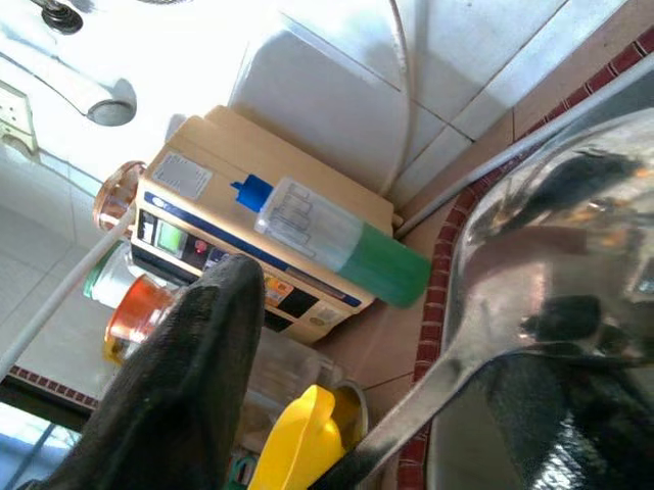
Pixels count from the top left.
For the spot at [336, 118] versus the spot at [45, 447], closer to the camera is the spot at [336, 118].
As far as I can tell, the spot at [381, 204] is 50.2 cm from the camera.
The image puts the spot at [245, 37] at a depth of 43.9 cm.
